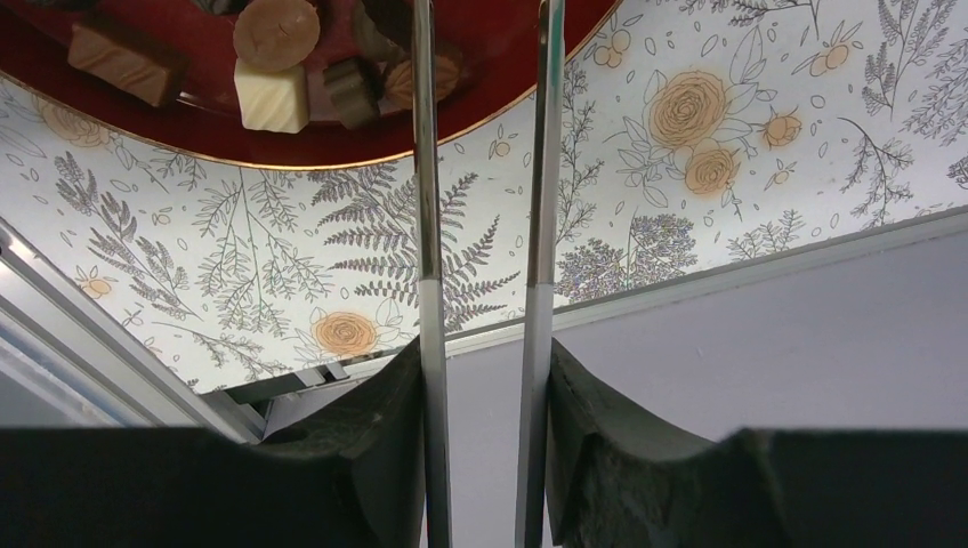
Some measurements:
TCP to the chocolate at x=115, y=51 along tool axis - 10.4 centimeters
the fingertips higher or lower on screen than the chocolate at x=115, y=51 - lower
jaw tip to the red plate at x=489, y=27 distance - 13.7 centimeters
